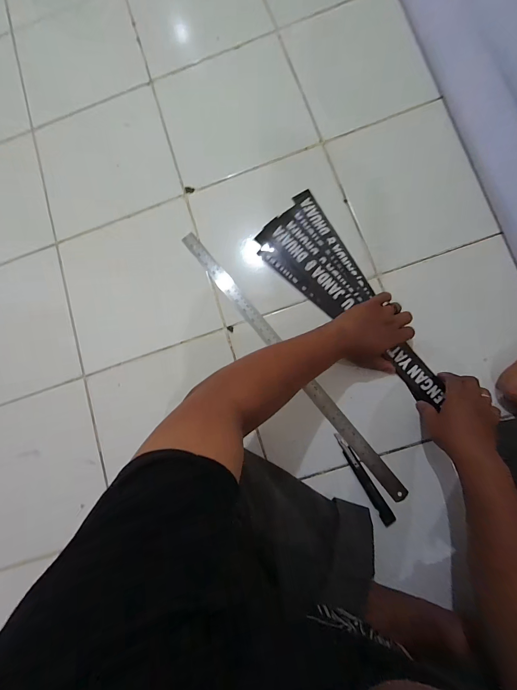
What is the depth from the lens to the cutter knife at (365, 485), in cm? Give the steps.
Opposite edges: (337, 433), (392, 524)
Physical size parallel to the image plane ≈ 18.1 cm
Size in pixels = √((392 - 337)² + (524 - 433)²) = 106 px
Focal length ≈ 300 px
Depth = focal length · physical size / size in pixels = 300 · 18.1 / 106 = 51.2 cm
